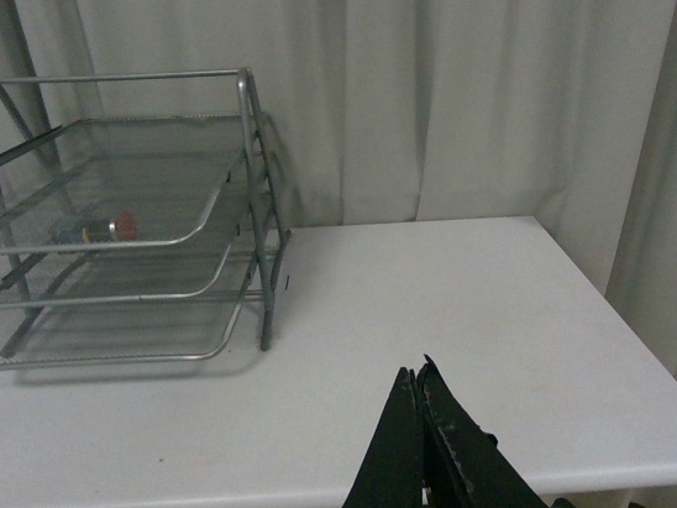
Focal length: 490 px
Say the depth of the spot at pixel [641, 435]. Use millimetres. Around 405 millimetres.
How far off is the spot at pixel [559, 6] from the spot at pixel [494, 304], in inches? About 15.3 inches.
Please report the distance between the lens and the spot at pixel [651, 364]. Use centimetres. 48.0 centimetres or so.
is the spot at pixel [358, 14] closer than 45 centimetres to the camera No.
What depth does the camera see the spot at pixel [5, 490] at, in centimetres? Estimated at 39.6 centimetres.
